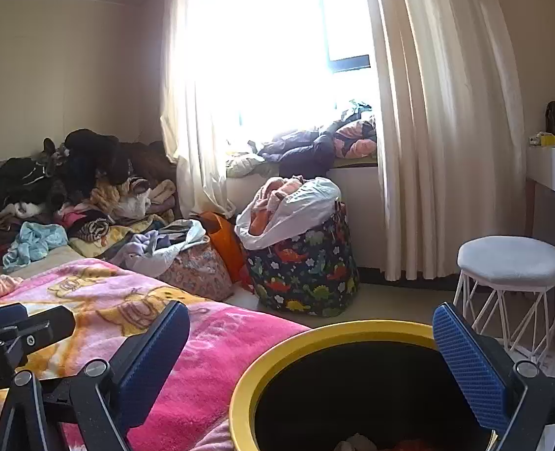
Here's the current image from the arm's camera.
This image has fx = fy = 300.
* **depth of point <396, 434> (cm):** 33.7
* **depth of the dinosaur-print hamper at pixel <304, 277> (cm):** 128.8
* **depth of point <550, 84> (cm):** 79.7
* **depth of the white round stool at pixel <513, 264> (cm):** 58.5
* **depth of point <169, 208> (cm):** 200.3
* **depth of point <237, 129> (cm):** 234.2
* **camera range to point <137, 277> (cm):** 68.6
